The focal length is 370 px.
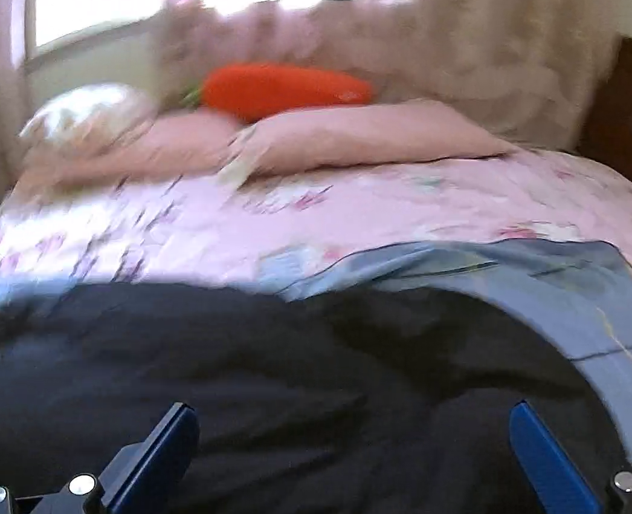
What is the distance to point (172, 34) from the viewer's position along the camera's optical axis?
933 mm

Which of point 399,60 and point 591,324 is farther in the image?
point 399,60

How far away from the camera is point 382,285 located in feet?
1.42

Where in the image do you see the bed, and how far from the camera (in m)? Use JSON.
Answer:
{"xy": [423, 193], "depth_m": 0.677}

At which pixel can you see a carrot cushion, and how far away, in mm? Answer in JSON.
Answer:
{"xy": [285, 89], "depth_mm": 960}

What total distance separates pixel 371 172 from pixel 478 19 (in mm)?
740

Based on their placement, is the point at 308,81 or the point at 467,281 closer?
the point at 467,281

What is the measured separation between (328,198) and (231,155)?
0.984 ft

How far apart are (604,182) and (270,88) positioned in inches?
38.68

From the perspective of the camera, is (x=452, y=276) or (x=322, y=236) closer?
(x=452, y=276)

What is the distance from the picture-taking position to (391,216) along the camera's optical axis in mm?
597

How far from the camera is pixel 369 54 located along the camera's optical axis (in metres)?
1.02

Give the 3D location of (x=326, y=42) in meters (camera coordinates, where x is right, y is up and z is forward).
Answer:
(0.015, 0.663, 1.012)

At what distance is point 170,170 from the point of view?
81.5 cm

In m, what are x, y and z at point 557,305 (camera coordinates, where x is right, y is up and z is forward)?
(0.293, -0.052, 0.384)

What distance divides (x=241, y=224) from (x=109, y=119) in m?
0.53

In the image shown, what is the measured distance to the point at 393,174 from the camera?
761 mm

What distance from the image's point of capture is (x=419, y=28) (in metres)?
0.98

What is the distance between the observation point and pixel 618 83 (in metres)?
0.94
